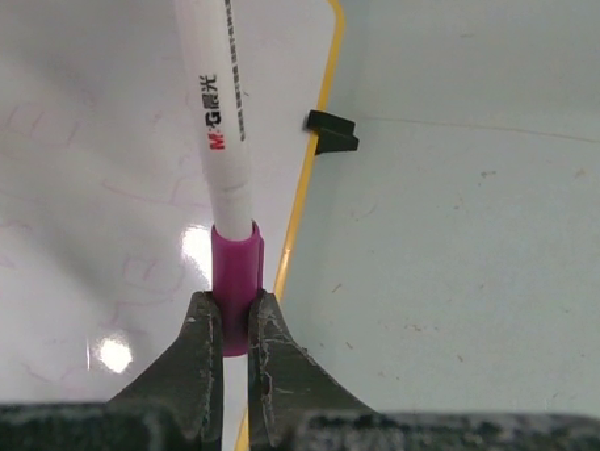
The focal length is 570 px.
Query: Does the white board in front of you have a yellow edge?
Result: Yes, it does.
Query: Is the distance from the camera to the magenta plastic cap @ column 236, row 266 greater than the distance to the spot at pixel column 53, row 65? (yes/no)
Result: No.
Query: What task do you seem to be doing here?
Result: Holding a marker over a whiteboard, perhaps to write
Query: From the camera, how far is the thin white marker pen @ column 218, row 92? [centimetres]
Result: 10
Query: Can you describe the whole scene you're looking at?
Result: My dark gripper jaws are closed around the magenta end of a white M&G pen. Below it on the left is a glossy white board with faint pinkish marks, bright reflections, a yellow edge and a small black piece attached to that edge. To the right is a pale grey-green surface with scattered specks and a thin line across it.
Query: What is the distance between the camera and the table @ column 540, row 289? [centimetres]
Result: 30
